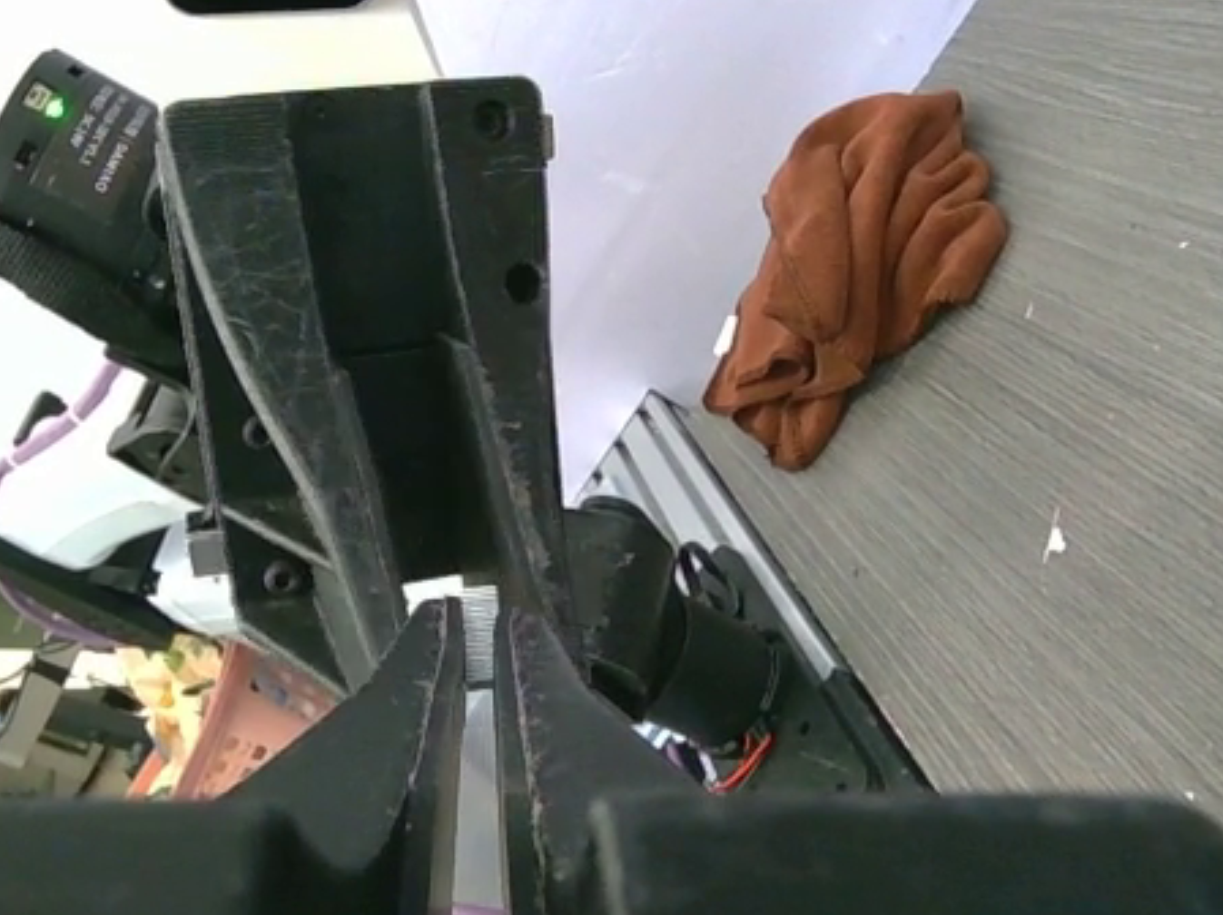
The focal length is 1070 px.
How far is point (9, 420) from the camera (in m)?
0.718
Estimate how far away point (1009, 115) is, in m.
0.546
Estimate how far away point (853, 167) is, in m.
0.541
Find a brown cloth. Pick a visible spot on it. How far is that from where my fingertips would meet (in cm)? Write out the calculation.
Where the fingertips would meet: pixel (479, 628), depth ~ 14.9 cm
Brown cloth: pixel (886, 230), depth ~ 52.6 cm
Ahead = object depth - fingertip depth = 52.6 - 14.9 = 37.7 cm
Right of the fingertips ~ 19.5 cm
Down from the fingertips ~ -15.1 cm
Total distance = sqrt(ahead**2 + right**2 + down**2) = sqrt(37.7**2 + 19.5**2 + (-15.1)**2) = 45.1 cm
